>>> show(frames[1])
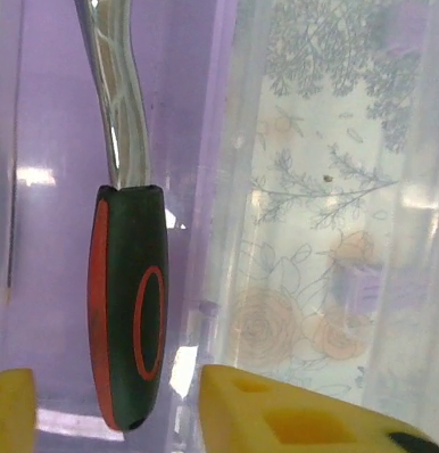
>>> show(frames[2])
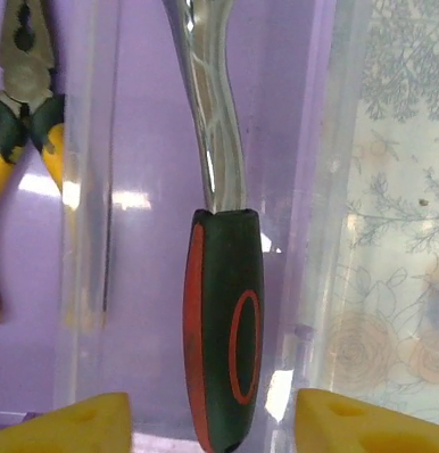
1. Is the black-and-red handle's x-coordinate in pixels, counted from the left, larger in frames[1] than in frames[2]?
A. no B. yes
A. no
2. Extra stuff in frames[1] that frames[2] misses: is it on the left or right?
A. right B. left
A. right
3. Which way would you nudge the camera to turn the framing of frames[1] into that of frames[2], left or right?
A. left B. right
A. left
